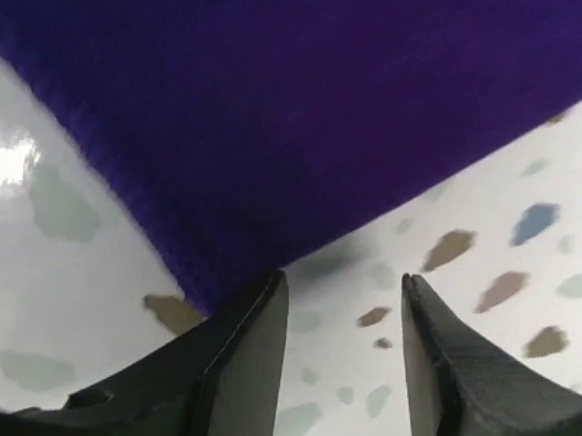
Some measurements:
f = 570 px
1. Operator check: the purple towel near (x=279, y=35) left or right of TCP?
left
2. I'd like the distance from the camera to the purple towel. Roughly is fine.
13cm
